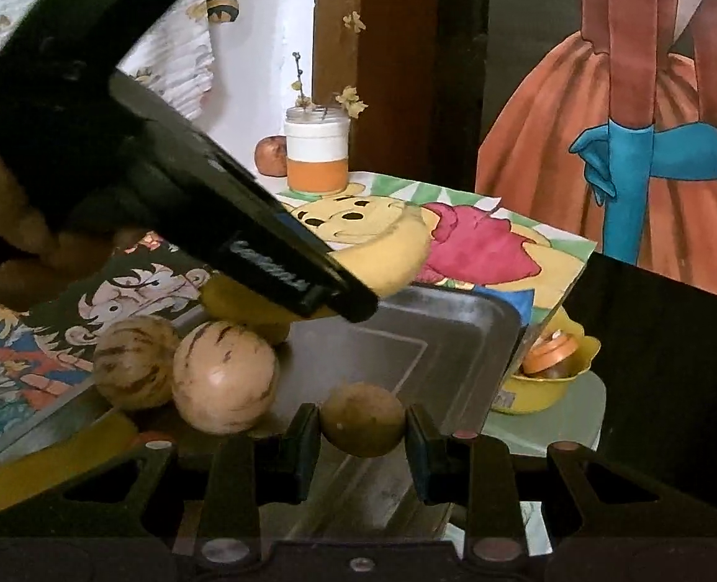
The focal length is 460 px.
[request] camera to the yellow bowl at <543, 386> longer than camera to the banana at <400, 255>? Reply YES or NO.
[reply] YES
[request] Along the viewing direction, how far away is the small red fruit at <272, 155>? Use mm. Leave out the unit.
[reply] 629
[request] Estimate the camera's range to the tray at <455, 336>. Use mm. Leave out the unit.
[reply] 280
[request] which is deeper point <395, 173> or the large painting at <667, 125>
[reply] point <395, 173>
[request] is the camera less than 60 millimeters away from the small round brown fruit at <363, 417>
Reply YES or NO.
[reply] NO
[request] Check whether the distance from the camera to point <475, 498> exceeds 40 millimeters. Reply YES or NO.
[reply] YES
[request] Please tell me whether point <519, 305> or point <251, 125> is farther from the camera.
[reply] point <251, 125>
